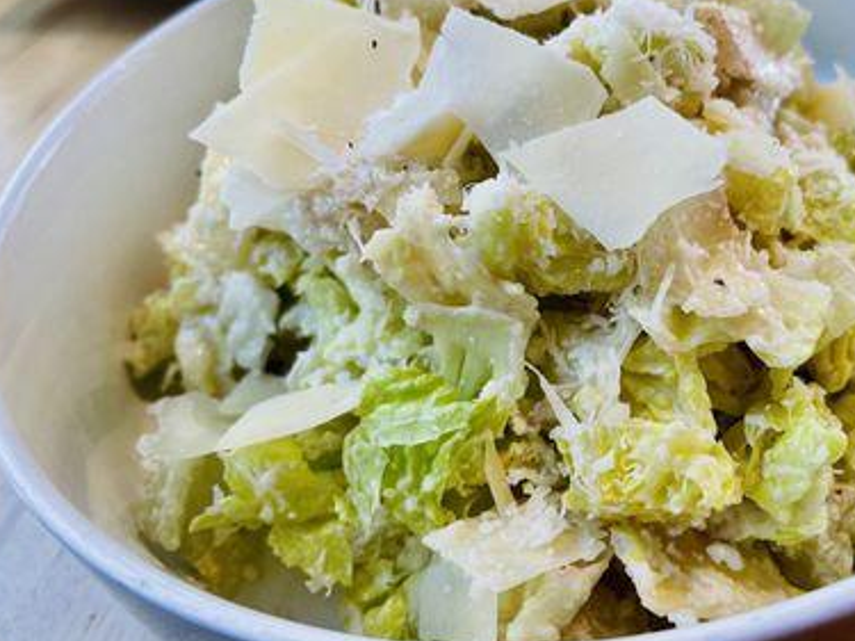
the parmesan shard at (484,94) z-depth:
33.7 centimetres
the spot at pixel (347,361) observed depth:
35.0 centimetres
range to the spot at pixel (685,297):
32.2 centimetres
depth at the spot at pixel (318,477):
34.7 centimetres
true distance the parmesan shard at (484,94) to the spot at pixel (685,297):
5.2 centimetres
range the spot at pixel (318,477) to the spot at pixel (347,361):
2.2 centimetres
camera depth of the spot at pixel (580,402):
32.6 centimetres
